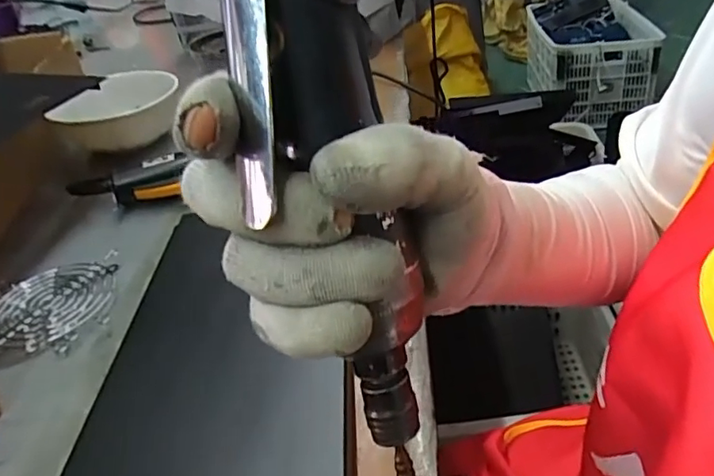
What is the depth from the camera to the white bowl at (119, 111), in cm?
67.1
